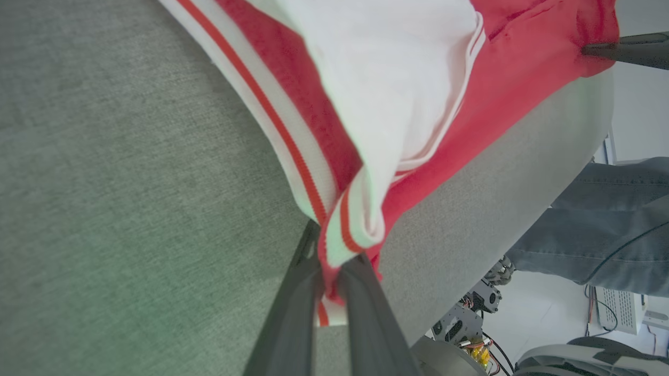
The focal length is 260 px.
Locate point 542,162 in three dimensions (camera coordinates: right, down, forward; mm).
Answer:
(239, -29, 294)

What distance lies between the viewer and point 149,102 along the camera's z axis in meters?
0.104

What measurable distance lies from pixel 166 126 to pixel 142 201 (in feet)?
0.106

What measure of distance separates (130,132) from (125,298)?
67 mm

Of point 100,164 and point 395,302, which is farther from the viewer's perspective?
point 395,302

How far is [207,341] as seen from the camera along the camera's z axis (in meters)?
0.117

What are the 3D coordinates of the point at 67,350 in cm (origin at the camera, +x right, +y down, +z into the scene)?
(-10.3, 6.2, 9.0)

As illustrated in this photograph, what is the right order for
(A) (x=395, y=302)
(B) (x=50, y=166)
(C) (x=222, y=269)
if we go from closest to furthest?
(B) (x=50, y=166) < (C) (x=222, y=269) < (A) (x=395, y=302)

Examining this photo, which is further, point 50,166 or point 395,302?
point 395,302

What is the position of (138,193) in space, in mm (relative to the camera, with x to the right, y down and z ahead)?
(-78, 2, 102)

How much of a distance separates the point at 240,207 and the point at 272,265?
34mm

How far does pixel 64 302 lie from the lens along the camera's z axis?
90 millimetres

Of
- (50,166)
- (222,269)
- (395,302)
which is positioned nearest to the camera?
(50,166)

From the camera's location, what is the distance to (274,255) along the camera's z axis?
0.132 metres

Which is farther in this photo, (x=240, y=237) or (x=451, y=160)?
(x=451, y=160)

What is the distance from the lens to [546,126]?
0.289 metres

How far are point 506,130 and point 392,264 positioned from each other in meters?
0.178

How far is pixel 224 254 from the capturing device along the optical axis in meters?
0.119

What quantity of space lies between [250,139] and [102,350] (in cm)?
10.7

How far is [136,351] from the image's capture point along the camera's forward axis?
0.102m

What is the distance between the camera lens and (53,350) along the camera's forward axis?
3.47 inches

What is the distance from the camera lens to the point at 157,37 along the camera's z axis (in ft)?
0.347

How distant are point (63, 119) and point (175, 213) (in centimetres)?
5.1
